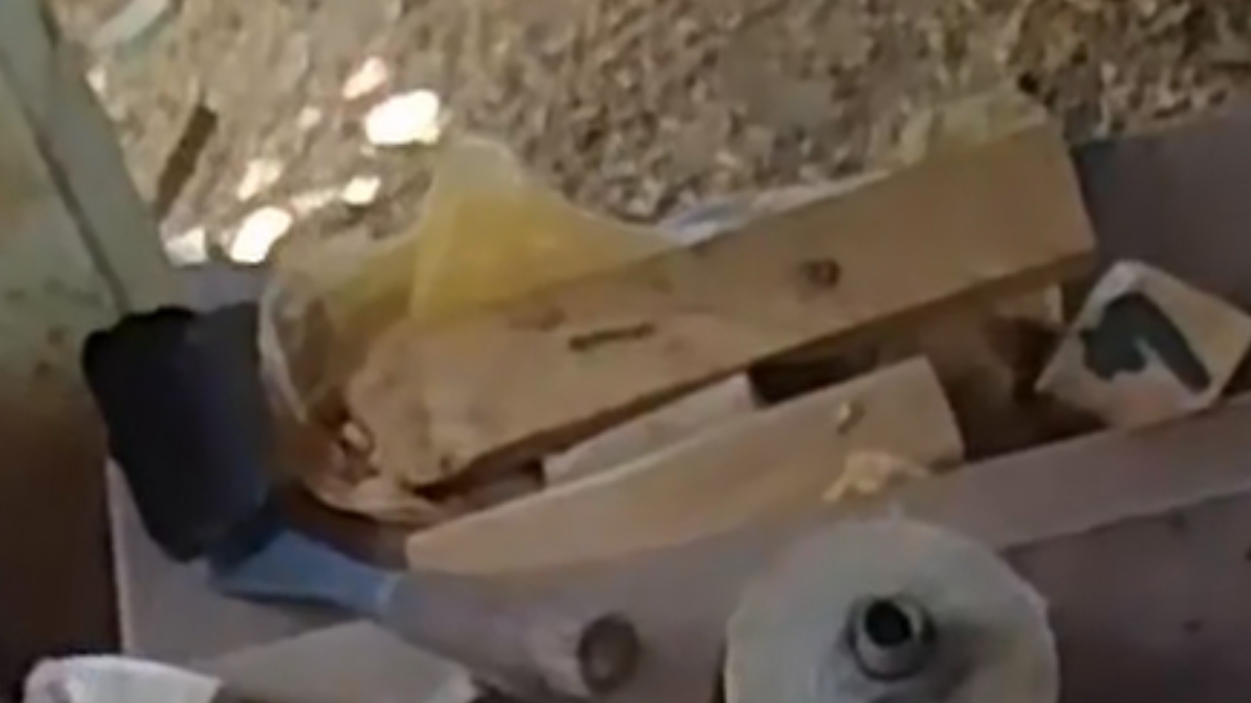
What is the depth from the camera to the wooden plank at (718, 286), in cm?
90.1
